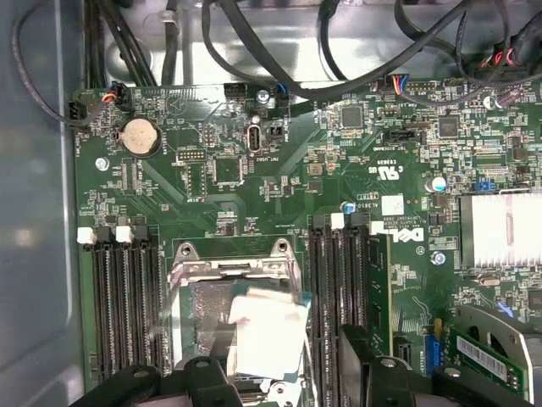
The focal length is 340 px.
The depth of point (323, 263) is twenty centimetres.
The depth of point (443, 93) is twenty centimetres.
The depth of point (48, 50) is eighteen centimetres.
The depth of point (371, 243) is nineteen centimetres.
